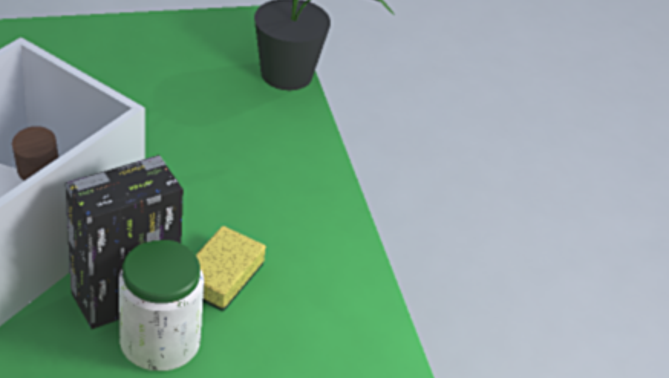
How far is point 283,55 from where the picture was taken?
159.7 centimetres

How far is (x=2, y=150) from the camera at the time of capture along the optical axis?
1450mm

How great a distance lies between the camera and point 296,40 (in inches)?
62.11

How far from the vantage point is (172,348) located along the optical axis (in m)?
1.24

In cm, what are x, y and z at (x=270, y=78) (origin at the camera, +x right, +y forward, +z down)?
(-9.1, 164.4, -15.6)

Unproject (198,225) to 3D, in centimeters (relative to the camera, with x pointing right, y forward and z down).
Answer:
(-16.8, 143.2, 4.5)

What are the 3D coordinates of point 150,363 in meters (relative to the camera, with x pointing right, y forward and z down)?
(-0.197, 1.248, 0.187)

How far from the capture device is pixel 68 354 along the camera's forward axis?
4.149ft

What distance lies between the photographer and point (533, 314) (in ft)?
7.26

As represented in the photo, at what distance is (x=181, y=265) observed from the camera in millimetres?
1213

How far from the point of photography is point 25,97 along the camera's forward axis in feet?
4.72

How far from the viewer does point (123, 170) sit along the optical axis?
1.24 meters
